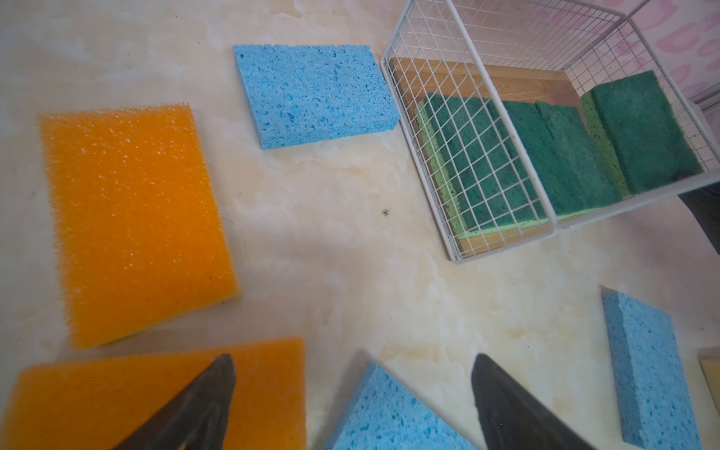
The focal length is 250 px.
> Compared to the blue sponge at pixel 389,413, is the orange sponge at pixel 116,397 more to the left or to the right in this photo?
Left.
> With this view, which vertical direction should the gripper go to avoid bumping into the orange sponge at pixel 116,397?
Up.
